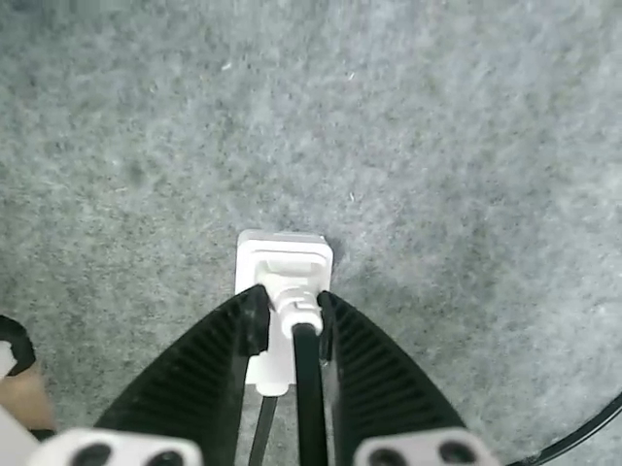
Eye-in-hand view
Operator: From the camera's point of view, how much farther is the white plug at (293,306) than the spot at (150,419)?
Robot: Approximately 40 mm.
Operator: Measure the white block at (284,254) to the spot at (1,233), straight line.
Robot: Approximately 92 mm.
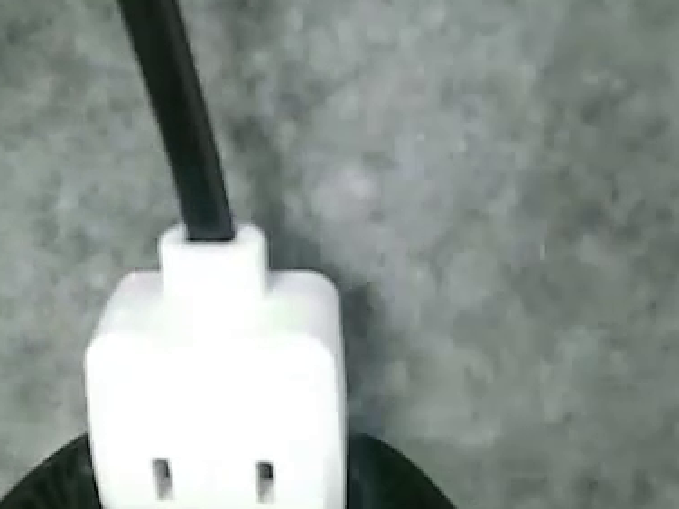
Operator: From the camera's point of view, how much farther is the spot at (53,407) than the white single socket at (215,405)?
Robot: Approximately 25 mm.
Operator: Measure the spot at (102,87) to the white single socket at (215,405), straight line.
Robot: Approximately 41 mm.
